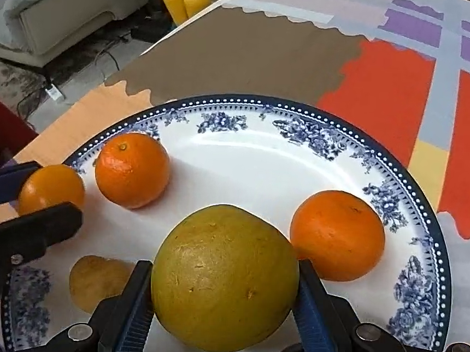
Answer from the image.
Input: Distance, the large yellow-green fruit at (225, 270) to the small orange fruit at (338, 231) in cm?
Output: 5.3
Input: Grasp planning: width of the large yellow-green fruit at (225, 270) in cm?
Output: 4.4
